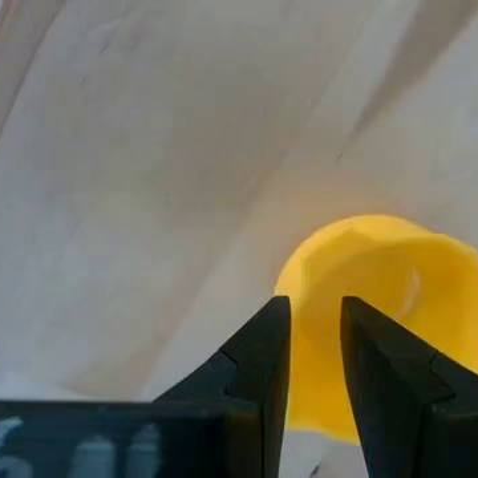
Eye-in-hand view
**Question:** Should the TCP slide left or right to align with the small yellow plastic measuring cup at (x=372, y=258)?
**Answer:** Right

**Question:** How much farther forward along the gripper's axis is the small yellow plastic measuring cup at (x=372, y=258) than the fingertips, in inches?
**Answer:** Approx. 1.3 inches

